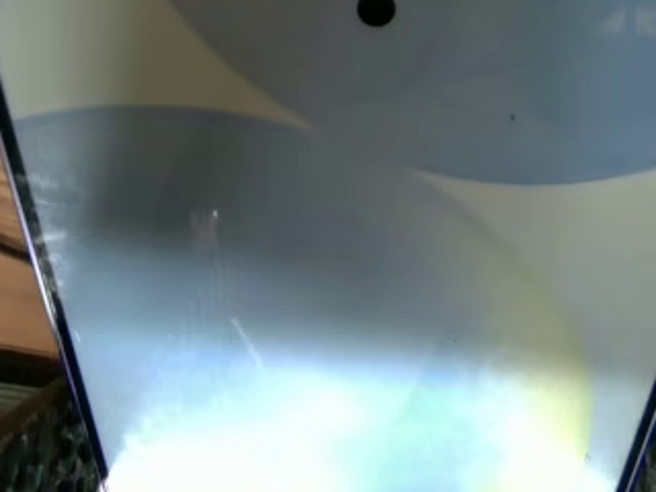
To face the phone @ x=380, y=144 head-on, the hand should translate 0.1 cm to the right and 4.7 cm up.
